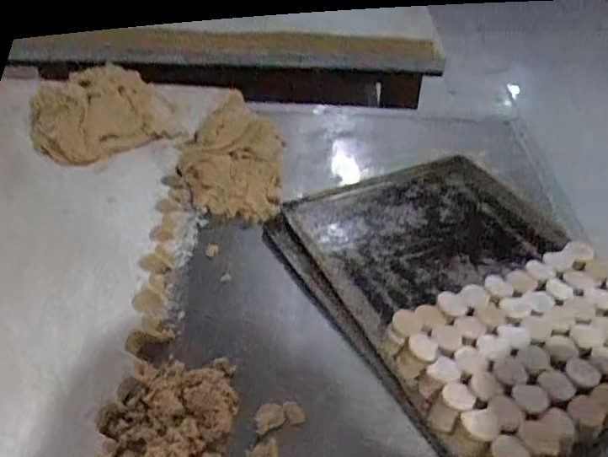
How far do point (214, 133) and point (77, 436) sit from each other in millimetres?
481

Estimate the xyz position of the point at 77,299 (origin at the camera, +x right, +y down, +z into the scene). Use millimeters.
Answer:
(-257, 81, 614)

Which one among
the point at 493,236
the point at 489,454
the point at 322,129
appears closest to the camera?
the point at 489,454

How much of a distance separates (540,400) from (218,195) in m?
0.495

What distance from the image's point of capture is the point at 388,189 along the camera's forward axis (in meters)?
0.811

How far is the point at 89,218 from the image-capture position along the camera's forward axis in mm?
707

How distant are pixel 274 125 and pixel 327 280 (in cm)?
36.3

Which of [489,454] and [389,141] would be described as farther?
[389,141]

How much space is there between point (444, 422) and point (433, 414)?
0.013m

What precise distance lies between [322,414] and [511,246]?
37.0 cm

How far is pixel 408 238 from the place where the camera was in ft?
2.434

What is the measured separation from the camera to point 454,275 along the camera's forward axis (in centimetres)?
68.7

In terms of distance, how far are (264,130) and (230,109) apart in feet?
0.302

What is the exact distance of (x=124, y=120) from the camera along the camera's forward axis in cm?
83.3

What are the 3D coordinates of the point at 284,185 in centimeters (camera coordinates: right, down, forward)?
(-3.0, -6.6, 82.6)

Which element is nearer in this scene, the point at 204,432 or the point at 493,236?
the point at 204,432

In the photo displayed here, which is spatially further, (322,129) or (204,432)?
(322,129)

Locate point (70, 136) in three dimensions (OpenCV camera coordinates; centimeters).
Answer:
(-34.4, -13.6, 79.6)

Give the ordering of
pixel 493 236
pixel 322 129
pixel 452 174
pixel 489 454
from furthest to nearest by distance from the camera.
pixel 322 129
pixel 452 174
pixel 493 236
pixel 489 454

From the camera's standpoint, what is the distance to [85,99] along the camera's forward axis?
0.808 m

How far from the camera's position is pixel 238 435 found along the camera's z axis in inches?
20.63

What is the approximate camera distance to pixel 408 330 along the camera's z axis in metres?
0.578

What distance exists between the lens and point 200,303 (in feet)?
2.163
